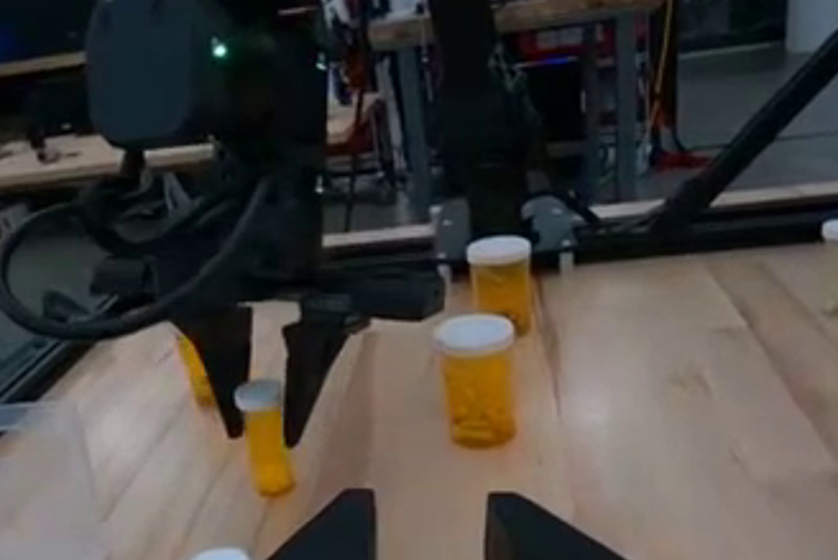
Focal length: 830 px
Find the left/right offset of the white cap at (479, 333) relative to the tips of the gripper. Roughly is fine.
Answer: About 0.05 metres right.
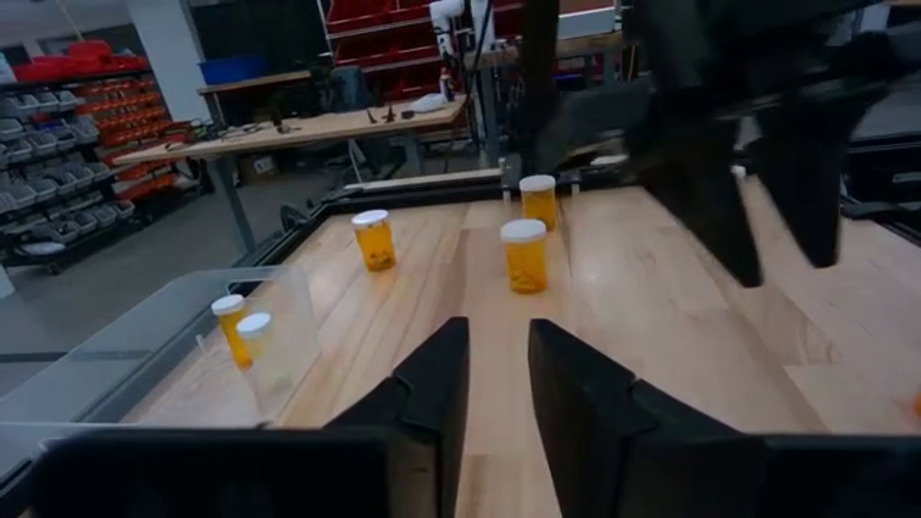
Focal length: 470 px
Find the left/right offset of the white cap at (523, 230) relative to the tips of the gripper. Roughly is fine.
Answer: About 0.05 metres right.
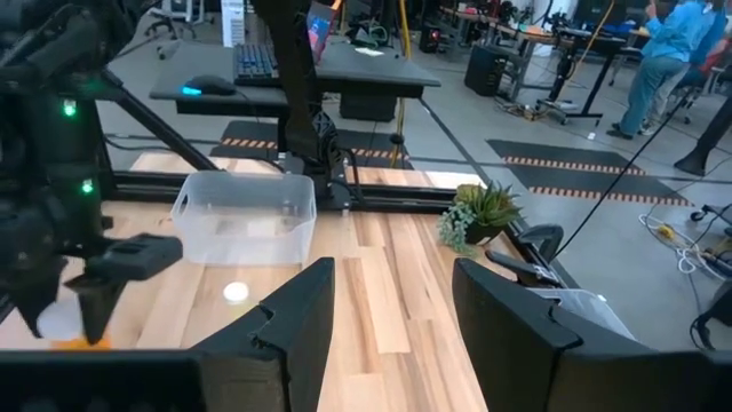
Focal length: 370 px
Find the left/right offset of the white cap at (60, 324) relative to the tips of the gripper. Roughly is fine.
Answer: About 0.26 metres left.
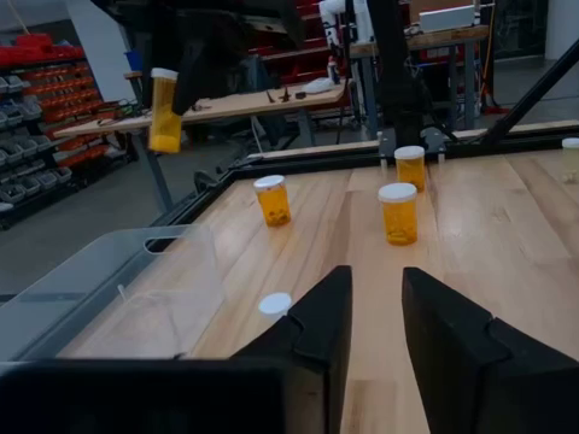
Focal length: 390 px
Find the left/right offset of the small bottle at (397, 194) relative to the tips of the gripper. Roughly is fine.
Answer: About 0.05 metres right.
